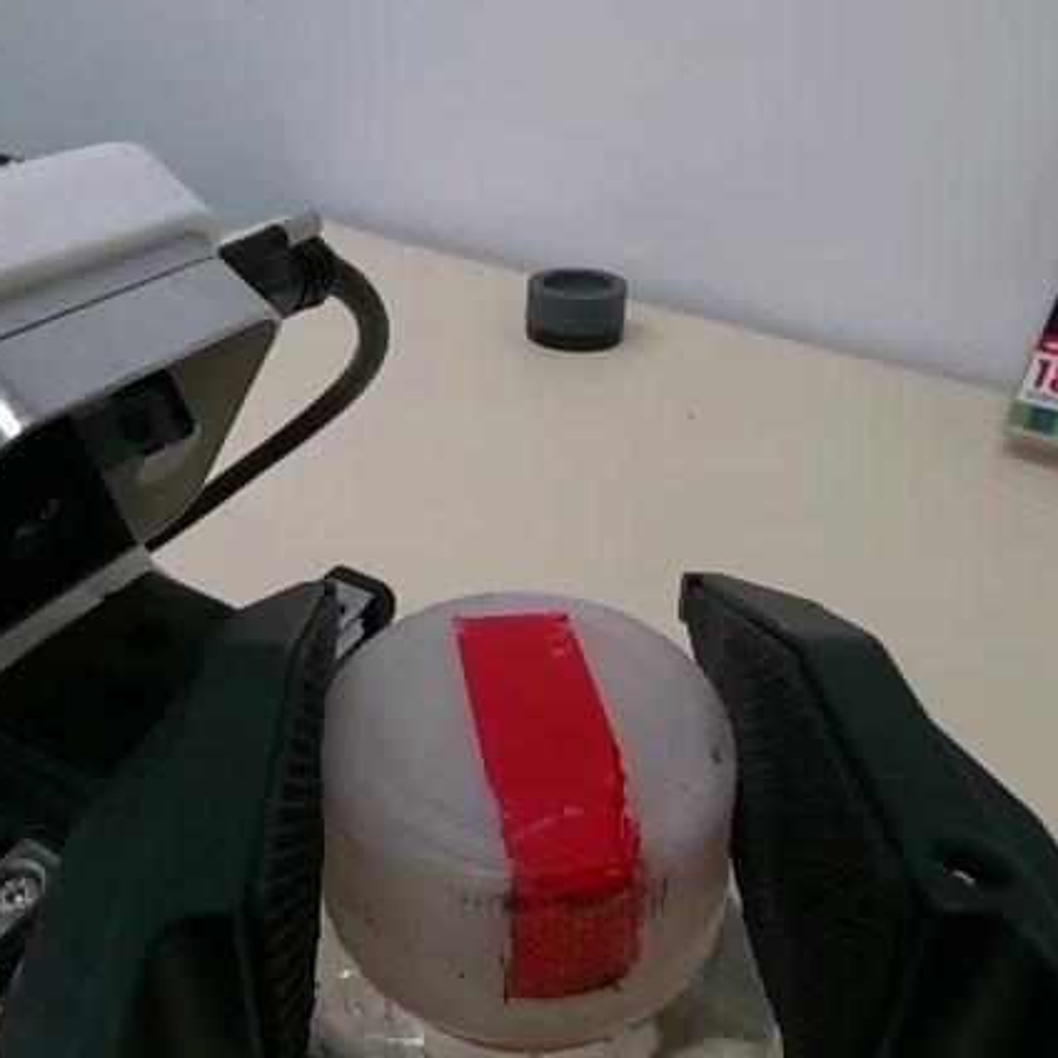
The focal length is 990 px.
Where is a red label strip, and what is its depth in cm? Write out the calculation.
Position in the image: (555, 769)
Edge pixels: (530, 616), (583, 991)
Size in the image = √((583 - 530)² + (991 - 616)²) = 379 px
True size ≈ 3.3 cm
Distance = focal length · true size / size in the image = 990 · 3.3 / 379 = 8.6 cm
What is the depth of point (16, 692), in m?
0.14
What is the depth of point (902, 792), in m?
0.07
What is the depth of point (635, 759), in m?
0.08
